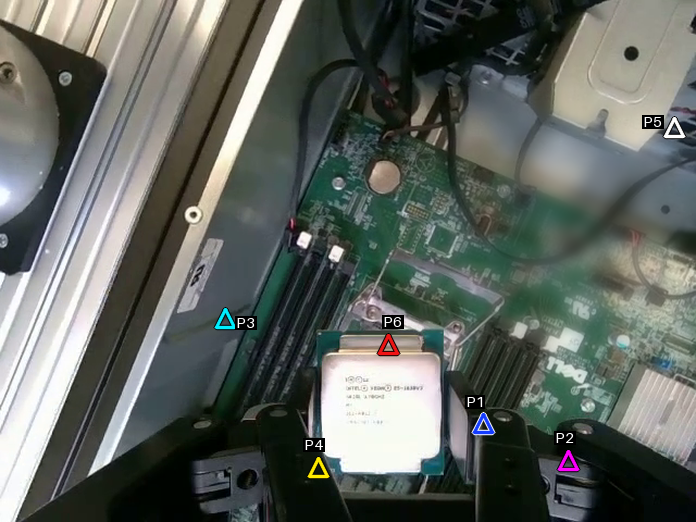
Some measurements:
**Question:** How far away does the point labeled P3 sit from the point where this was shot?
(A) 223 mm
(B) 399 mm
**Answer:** (A)

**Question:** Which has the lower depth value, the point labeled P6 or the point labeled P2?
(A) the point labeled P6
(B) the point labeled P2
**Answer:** (B)

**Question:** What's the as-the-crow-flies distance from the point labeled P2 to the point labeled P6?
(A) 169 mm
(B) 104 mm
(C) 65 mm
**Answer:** (C)

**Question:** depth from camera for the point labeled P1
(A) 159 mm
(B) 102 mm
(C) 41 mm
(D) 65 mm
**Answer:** (B)

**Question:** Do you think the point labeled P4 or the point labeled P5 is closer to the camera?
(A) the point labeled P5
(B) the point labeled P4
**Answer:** (B)

